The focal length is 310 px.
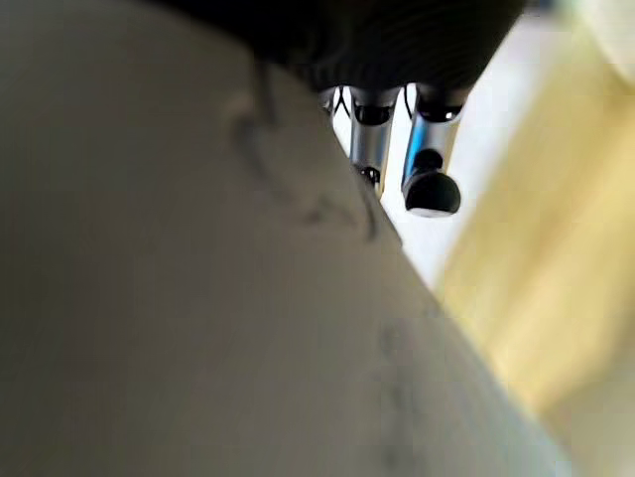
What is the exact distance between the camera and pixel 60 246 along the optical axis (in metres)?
0.030

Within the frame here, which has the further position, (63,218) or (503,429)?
(503,429)

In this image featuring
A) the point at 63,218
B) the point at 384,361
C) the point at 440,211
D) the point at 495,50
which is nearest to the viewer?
the point at 63,218

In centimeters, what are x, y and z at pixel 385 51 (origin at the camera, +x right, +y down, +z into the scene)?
(1.6, -3.8, 5.8)

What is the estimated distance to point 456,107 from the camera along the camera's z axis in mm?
112

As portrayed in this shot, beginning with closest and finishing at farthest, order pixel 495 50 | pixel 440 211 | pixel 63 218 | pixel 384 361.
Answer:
pixel 63 218, pixel 384 361, pixel 495 50, pixel 440 211

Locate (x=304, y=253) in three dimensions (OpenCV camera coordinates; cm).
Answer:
(0.0, 0.0, 4.7)

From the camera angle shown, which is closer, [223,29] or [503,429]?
[223,29]

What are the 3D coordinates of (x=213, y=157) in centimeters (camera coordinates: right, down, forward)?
(-1.1, -1.2, 4.0)

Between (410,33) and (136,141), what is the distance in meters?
0.049

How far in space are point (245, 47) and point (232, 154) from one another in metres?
0.020

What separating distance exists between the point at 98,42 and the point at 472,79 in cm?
8.7

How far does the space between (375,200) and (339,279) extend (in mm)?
35

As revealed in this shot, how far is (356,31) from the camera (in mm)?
62

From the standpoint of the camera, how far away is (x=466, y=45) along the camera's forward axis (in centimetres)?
6.3

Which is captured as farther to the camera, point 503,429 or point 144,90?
point 503,429

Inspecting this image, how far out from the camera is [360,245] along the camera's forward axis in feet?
0.201

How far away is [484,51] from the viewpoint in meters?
0.071

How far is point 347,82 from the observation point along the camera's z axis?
0.071 metres

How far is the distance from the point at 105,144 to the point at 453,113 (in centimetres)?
12.0

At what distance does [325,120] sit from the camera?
0.216ft

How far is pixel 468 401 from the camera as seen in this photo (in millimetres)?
73
